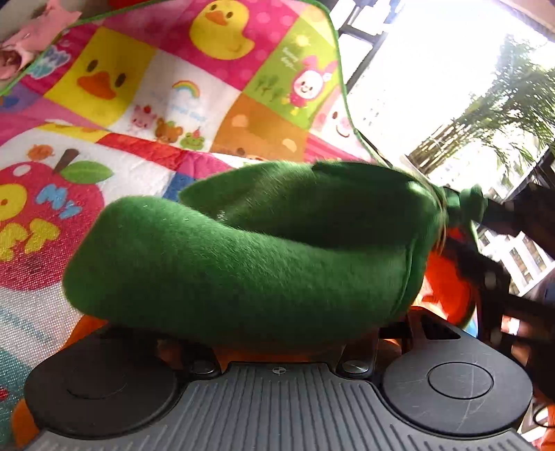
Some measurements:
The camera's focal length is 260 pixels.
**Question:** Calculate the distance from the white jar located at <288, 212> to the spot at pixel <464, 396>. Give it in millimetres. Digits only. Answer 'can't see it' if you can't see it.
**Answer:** can't see it

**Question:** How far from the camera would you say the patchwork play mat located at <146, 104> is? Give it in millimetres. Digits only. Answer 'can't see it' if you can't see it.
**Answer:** 400

